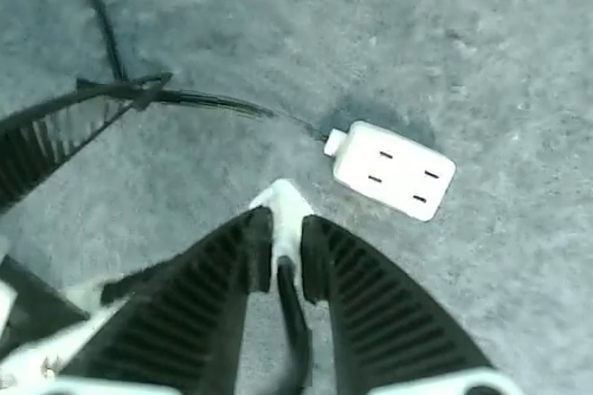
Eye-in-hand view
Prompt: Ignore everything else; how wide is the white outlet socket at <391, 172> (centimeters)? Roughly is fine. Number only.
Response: 3

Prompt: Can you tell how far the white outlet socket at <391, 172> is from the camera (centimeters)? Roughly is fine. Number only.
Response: 23

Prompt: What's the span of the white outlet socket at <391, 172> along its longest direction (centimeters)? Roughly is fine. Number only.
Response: 6

